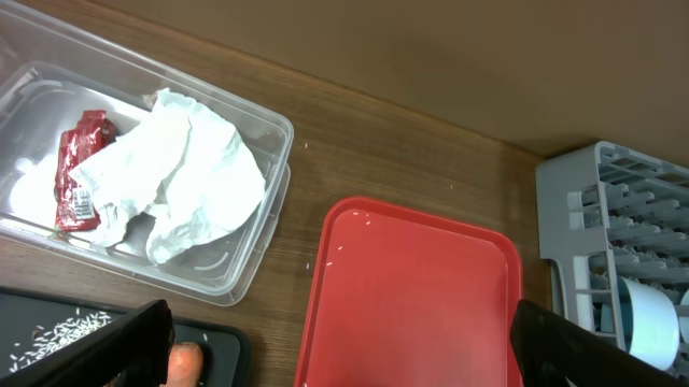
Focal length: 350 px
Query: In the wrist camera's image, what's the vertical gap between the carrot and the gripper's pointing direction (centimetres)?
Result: down: 21.7
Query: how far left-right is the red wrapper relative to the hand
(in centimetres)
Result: left: 26.9
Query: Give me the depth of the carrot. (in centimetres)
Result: 32.7
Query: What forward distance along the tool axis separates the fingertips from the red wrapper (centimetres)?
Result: 27.9
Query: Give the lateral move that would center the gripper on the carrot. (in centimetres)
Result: left: 15.0
